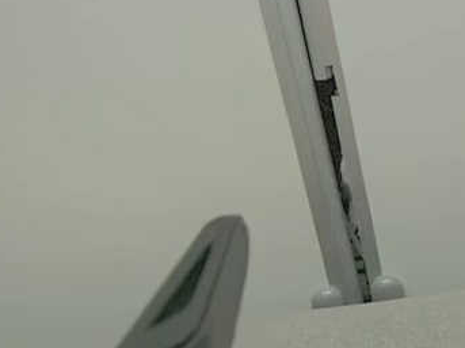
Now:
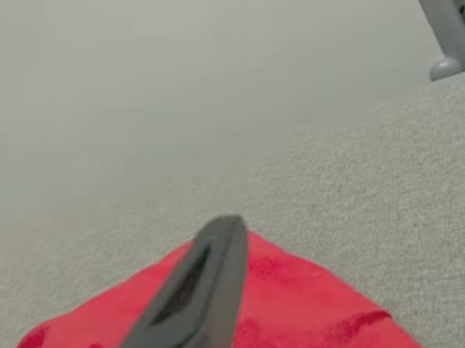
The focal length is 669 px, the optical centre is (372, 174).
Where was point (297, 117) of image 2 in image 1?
hidden
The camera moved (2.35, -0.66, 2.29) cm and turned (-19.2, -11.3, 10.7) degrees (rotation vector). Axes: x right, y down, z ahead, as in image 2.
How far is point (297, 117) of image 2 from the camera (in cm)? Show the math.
Match in image 1: hidden, so can't triangulate
Depth by eye ≈ 84.5 cm
